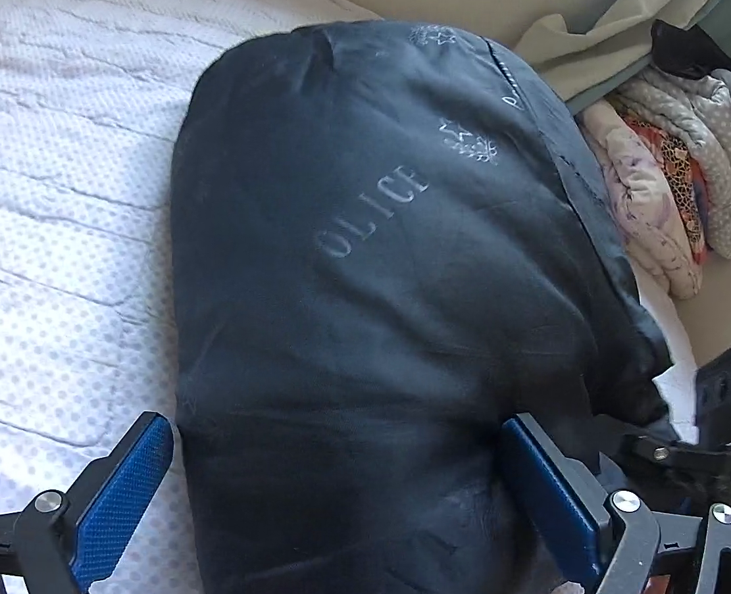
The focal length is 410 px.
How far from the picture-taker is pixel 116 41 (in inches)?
10.39

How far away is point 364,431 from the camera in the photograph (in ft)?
0.324

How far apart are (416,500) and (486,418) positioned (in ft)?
0.105

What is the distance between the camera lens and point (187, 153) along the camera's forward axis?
0.174m

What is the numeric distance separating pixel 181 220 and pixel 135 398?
80 millimetres

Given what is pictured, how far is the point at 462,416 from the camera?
0.350 feet

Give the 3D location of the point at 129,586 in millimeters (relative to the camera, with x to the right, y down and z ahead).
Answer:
(-87, 111, 105)

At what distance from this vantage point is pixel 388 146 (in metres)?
0.132

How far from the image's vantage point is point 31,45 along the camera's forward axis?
8.21 inches

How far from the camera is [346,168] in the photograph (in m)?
0.128

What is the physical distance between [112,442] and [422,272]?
13.7 cm

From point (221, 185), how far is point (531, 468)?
0.471 ft

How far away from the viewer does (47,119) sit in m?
0.192

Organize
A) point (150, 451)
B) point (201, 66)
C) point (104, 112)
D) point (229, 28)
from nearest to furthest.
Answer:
point (150, 451)
point (104, 112)
point (201, 66)
point (229, 28)

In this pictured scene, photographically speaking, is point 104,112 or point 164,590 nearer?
point 164,590

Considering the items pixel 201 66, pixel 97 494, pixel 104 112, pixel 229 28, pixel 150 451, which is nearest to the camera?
pixel 97 494

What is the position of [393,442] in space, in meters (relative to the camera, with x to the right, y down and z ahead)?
(0.007, 0.037, 0.098)

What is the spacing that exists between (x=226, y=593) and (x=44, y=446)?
94mm

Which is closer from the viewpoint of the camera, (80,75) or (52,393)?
(52,393)

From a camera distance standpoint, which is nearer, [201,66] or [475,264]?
[475,264]

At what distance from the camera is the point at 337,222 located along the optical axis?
0.122 meters

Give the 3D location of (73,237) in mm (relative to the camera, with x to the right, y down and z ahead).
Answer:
(-151, -32, 169)

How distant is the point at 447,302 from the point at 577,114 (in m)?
0.816
